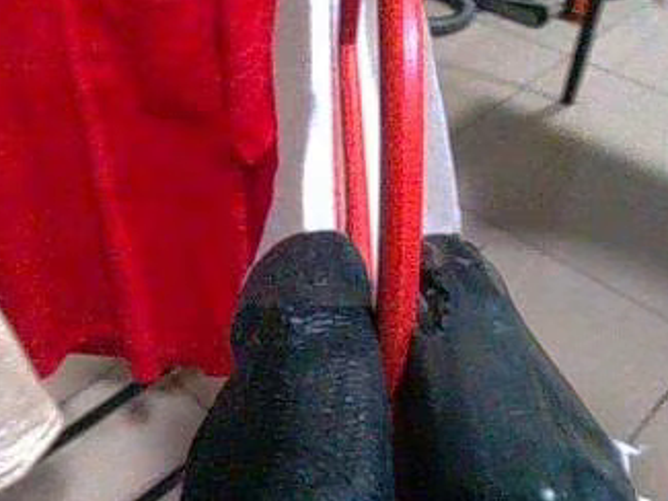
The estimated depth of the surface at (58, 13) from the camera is 60.1 cm.
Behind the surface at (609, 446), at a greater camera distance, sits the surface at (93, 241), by 67.5 cm.
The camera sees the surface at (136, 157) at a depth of 69.8 cm.
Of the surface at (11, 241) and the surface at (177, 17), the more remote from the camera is the surface at (11, 241).
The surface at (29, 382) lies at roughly 60.6 cm from the camera.
